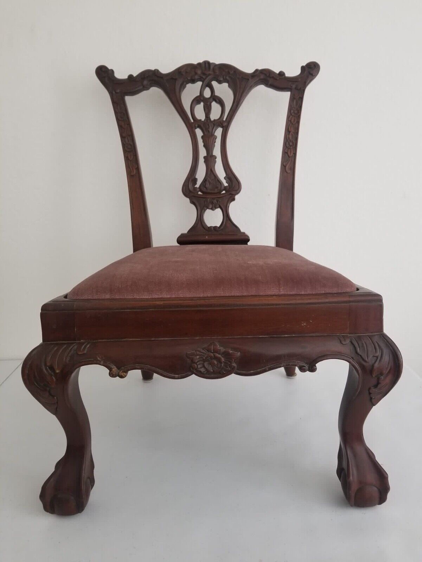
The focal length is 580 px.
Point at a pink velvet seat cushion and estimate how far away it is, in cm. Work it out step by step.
Location: (211, 274)
Edges: (70, 292), (349, 280)
Apparent size = sqrt((349 - 70)**2 + (292 - 280)**2) = 279 px
True size ~ 31.4 cm
Depth = focal length * true size / apparent size = 580 * 31.4 / 279 = 65.3 cm
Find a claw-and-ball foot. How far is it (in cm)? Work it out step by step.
Location: (362, 476)
Edges: (347, 445), (375, 505)
Apparent size = sqrt((375 - 347)**2 + (505 - 445)**2) = 66 px
True size ~ 7.6 cm
Depth = focal length * true size / apparent size = 580 * 7.6 / 66 = 66.8 cm
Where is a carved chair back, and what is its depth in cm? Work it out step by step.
Location: (209, 128)
Edges: (177, 69), (247, 241)
Apparent size = sqrt((247 - 177)**2 + (241 - 69)**2) = 186 px
True size ~ 31.6 cm
Depth = focal length * true size / apparent size = 580 * 31.6 / 186 = 98.5 cm
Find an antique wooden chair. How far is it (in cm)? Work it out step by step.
Location: (211, 297)
Edges: (79, 510), (221, 64)
Apparent size = sqrt((221 - 79)**2 + (510 - 64)**2) = 468 px
True size ~ 52.2 cm
Depth = focal length * true size / apparent size = 580 * 52.2 / 468 = 64.7 cm
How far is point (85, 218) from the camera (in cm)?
115.0
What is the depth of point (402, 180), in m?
1.13
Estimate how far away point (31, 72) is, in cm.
109.5
